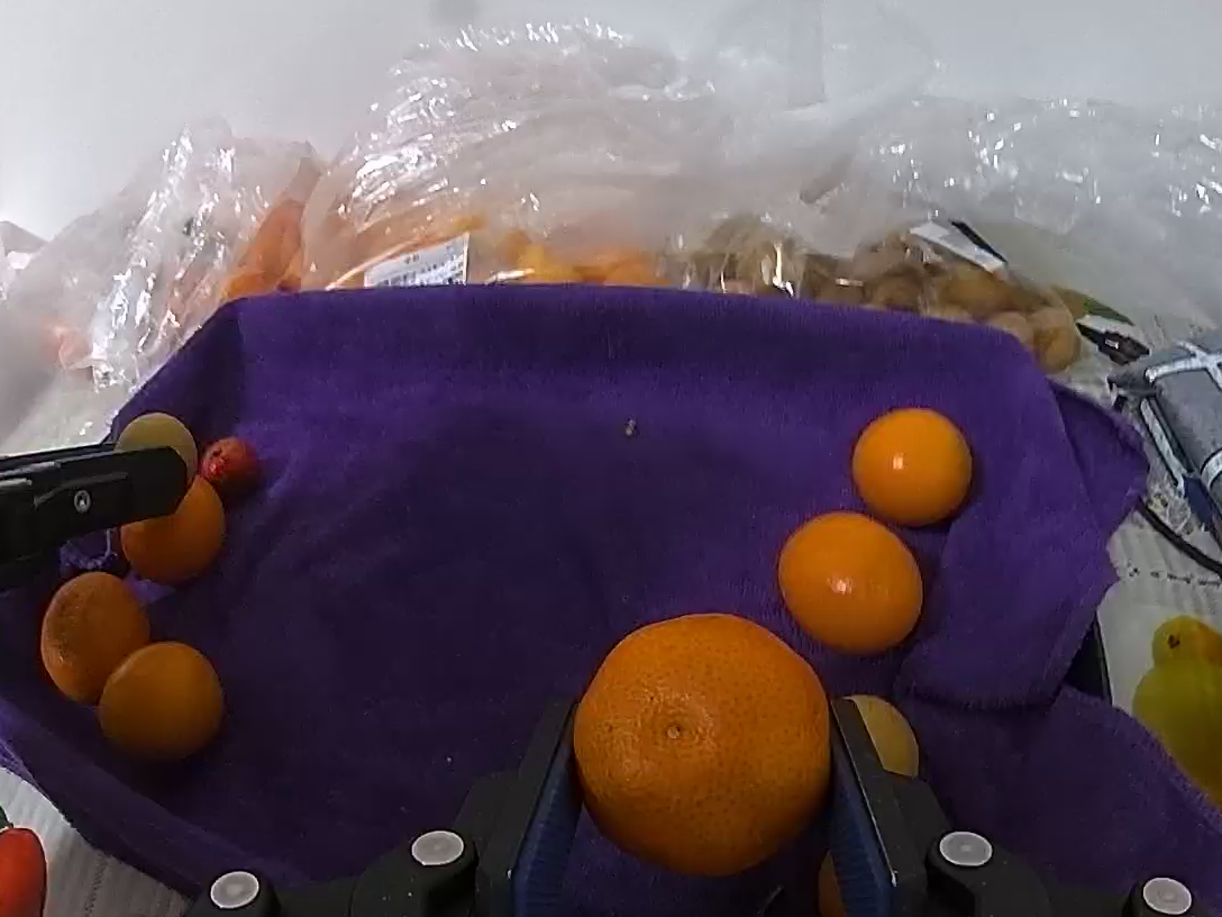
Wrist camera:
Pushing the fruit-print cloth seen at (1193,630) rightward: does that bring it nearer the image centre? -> no
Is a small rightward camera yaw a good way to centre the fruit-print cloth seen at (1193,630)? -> yes
